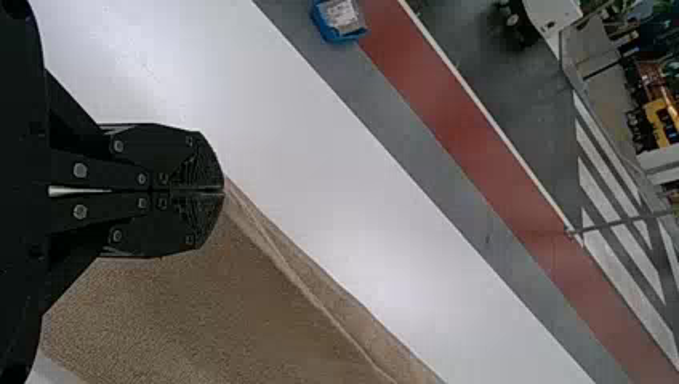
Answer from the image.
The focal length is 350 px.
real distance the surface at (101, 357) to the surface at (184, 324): 49 mm
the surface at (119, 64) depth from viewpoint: 285 mm
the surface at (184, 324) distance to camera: 236 mm
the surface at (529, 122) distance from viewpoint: 3498 mm
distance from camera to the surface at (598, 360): 2574 mm
